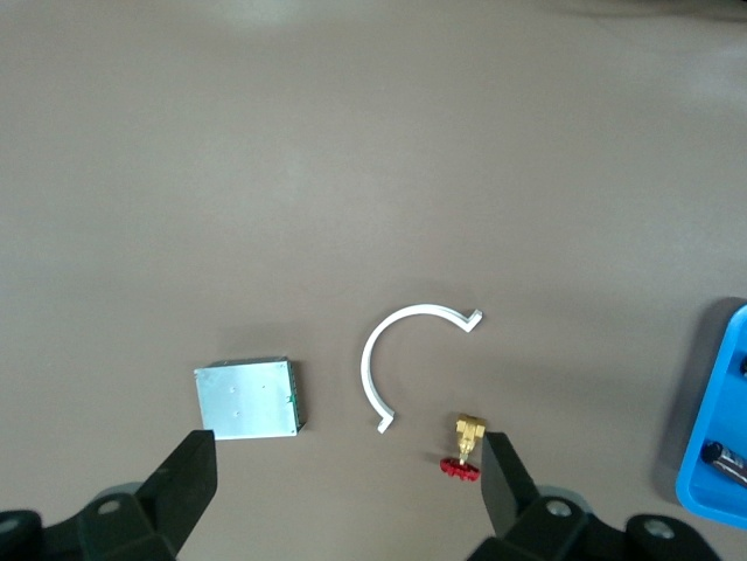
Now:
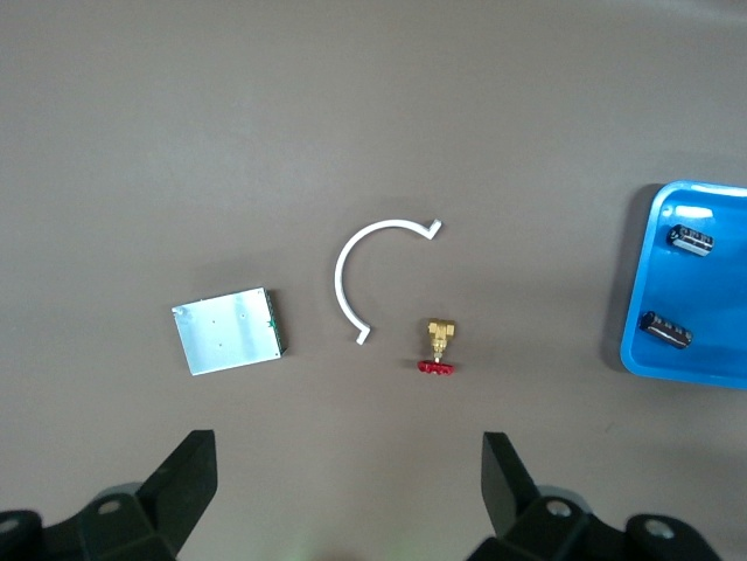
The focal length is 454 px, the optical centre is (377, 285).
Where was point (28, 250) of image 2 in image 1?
[69, 292]
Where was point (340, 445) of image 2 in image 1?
[349, 534]
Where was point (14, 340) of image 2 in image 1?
[45, 377]
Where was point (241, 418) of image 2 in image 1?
[250, 489]
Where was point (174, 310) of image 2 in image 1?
[196, 372]
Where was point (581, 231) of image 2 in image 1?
[641, 341]
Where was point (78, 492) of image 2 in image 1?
hidden
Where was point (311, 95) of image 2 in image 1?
[358, 167]
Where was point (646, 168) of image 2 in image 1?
[724, 280]
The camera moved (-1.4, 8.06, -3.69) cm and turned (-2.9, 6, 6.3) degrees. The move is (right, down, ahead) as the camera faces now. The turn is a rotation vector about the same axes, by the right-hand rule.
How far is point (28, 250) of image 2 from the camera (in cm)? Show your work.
Match in image 1: (69, 292)
Lens distortion: small
With the camera's turn undone = (69, 292) rotated by (2.9, -6, -6.3) degrees = (-4, 308)
Parallax in y = 308 - 250 = 58 px
Pixels from centre = 308 - 285 = 23 px
Depth = (focal length * move down - pixels from centre * move ahead) / parallax = (454 * 8.06 - 23 * (-3.69)) / 58 = (3659.24 - (-84.87)) / 58 = 3744.11 / 58 = 64.6 cm
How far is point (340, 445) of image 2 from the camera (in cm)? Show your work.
Match in image 1: (349, 534)
Lens distortion: small
With the camera's turn undone = (349, 534) rotated by (2.9, -6, -6.3) degrees = (328, 511)
Parallax in y = 511 - 445 = 66 px
Pixels from centre = 511 - 285 = 226 px
Depth = (focal length * move down - pixels from centre * move ahead) / parallax = (454 * 8.06 - 226 * (-3.69)) / 66 = (3659.24 - (-833.94)) / 66 = 4493.18 / 66 = 68.1 cm
